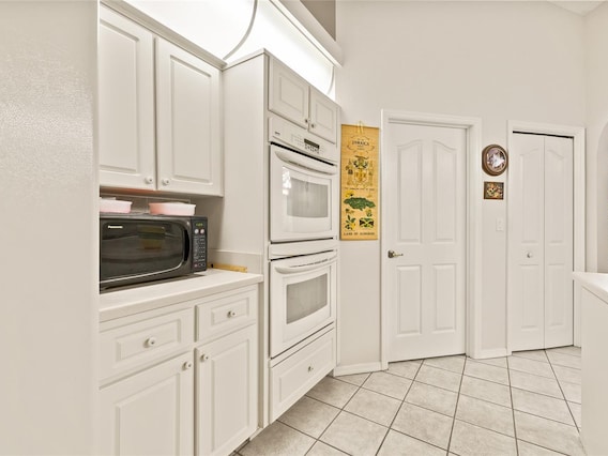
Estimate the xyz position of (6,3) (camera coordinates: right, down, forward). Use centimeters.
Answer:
(-34, -26, 36)

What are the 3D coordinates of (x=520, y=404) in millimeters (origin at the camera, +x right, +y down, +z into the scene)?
(1429, 1158, 2012)

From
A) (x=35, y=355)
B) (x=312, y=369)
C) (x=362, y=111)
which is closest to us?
(x=35, y=355)

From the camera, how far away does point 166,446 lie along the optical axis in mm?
1157

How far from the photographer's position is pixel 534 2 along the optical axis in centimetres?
281

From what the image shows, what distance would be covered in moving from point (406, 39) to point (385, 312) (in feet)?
7.51

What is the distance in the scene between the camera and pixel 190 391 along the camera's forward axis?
124 centimetres

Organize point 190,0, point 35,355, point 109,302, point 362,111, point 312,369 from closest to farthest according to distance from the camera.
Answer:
point 35,355 < point 109,302 < point 190,0 < point 312,369 < point 362,111

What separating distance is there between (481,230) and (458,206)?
0.94 feet

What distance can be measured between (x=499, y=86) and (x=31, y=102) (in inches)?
132

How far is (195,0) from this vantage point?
1.60m

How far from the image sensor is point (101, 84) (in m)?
1.24

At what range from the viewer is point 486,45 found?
273 cm

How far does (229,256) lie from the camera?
175 centimetres

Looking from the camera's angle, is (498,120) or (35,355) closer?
(35,355)

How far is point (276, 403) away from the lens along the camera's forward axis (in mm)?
1655

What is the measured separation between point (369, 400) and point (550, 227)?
7.83ft

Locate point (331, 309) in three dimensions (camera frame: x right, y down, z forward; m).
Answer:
(0.20, 0.59, 2.21)

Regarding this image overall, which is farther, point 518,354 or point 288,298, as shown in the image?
point 518,354

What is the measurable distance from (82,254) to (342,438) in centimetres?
178

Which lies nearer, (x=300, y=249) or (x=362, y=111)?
(x=300, y=249)

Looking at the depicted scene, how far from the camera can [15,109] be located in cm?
38

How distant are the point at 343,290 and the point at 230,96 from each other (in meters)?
1.60
